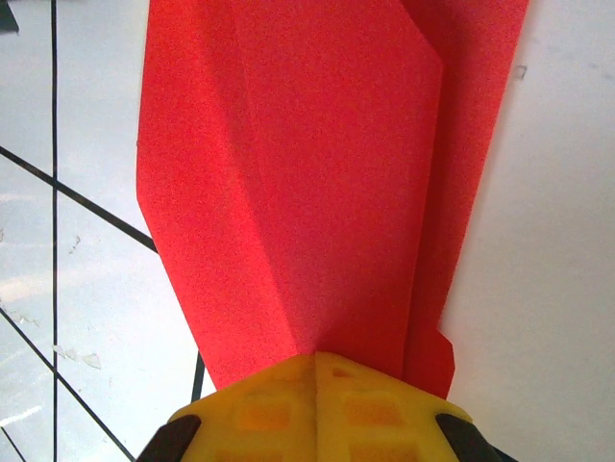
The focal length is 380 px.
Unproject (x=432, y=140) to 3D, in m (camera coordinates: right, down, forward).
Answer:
(0.022, -0.017, 0.067)

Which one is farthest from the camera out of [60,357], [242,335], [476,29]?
[60,357]

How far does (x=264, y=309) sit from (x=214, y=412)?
35 millimetres

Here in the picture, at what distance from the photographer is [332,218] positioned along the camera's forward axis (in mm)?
79

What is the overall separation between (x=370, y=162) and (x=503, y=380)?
1.88 inches

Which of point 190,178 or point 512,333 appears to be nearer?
point 512,333

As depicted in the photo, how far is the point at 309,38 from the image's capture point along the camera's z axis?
0.074 m

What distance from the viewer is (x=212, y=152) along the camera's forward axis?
0.098 m

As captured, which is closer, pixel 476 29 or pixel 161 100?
pixel 476 29

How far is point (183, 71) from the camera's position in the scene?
9.9 cm

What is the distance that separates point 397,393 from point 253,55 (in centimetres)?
7.5

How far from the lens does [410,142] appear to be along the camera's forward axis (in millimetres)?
68

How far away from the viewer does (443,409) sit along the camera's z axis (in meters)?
0.064

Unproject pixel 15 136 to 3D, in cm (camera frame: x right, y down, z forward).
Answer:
(-13.5, -4.6, 17.5)

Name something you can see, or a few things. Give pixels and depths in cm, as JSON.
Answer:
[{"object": "desk", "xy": [557, 242], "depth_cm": 6.2}, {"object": "creased sheet", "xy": [317, 192], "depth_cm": 8.0}]

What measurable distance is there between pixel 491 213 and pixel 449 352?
0.029 m

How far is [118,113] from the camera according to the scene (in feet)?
0.413

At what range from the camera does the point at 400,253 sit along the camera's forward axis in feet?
0.241
